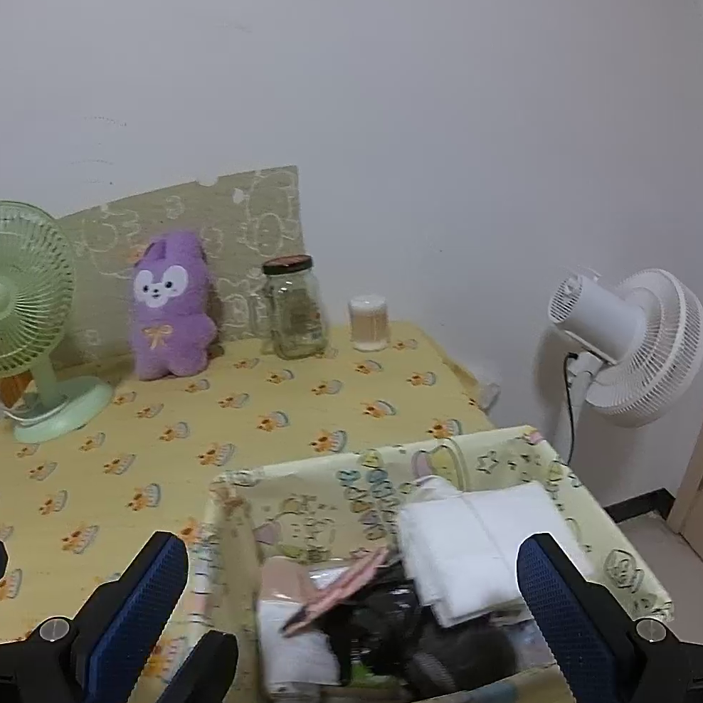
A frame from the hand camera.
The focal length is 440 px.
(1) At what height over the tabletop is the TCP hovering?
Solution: 14.6 cm
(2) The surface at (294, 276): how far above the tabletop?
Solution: 11.9 cm
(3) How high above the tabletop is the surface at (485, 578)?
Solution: 9.5 cm
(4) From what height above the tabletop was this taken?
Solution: 24.4 cm
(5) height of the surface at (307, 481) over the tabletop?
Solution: 9.0 cm
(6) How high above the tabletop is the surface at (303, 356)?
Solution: 0.0 cm
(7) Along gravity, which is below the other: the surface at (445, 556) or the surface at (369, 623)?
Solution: the surface at (369, 623)
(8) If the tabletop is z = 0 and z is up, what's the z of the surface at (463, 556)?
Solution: 9.8 cm
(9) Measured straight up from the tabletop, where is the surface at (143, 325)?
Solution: 8.6 cm
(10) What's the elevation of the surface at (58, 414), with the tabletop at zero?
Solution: 1.9 cm
